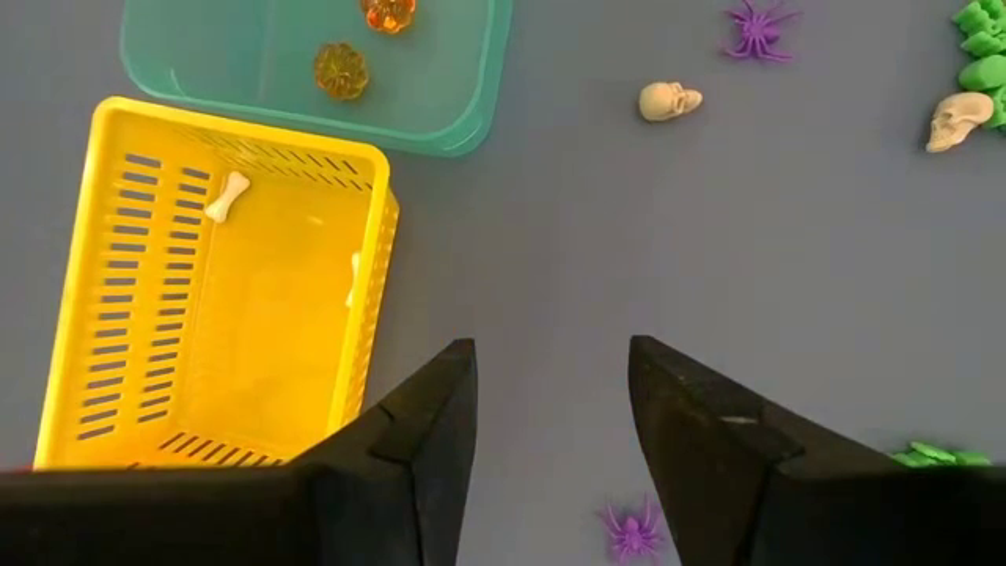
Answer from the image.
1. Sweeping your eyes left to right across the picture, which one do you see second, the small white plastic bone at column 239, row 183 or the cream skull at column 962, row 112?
The cream skull
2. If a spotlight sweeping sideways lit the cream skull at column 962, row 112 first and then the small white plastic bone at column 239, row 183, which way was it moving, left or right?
Left
